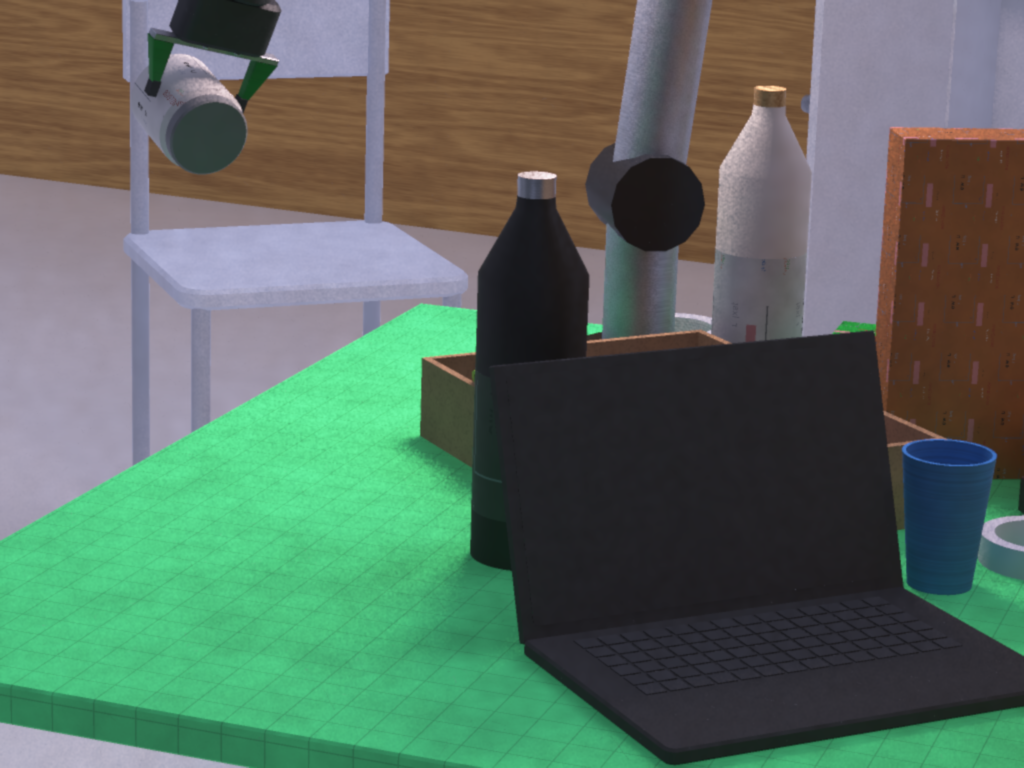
With the cup at [944, 512] as zero, what's the depth of the spot at [759, 179]? Measure in m. No need to be exact.
0.4 m
camera to the bottle at [762, 228] distance pls
Measure in m. No need to be exact.
2.5 m
Looking at this photo, is the spot at [789, 472] or the jar at [191, 116] farther from where the picture was taken?
the jar at [191, 116]
Work out how far the laptop at [726, 549] is from the camera's viewpoint. Measure in m. No need to be exact.
2.0 m
Let me know the depth of the spot at [893, 258]. Measure in m. No need to be exact.
2.4 m
Quick one: the spot at [689, 497] nearer the lens than the spot at [223, 395]?
yes
What's the depth to the spot at [1002, 93]? Measure in m. No need to be exact.
4.2 m
